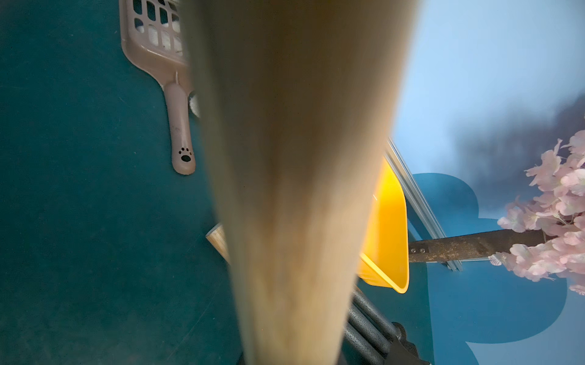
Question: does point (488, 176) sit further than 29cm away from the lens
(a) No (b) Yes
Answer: (b)

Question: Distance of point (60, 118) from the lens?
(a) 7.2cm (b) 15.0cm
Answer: (b)

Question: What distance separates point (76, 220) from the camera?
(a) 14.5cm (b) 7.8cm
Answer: (a)

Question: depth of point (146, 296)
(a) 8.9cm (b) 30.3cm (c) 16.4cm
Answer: (c)

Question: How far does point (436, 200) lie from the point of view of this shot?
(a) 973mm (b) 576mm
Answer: (b)

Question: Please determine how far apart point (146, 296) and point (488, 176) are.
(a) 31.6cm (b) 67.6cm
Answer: (b)

